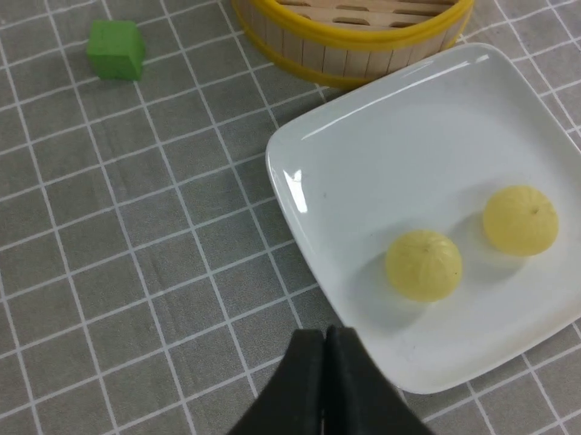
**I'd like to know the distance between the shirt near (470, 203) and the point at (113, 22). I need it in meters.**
I can't spot any shirt.

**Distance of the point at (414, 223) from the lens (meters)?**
About 0.435 metres

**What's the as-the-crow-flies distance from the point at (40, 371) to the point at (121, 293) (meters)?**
About 0.076 metres

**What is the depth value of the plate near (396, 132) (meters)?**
About 0.464 metres

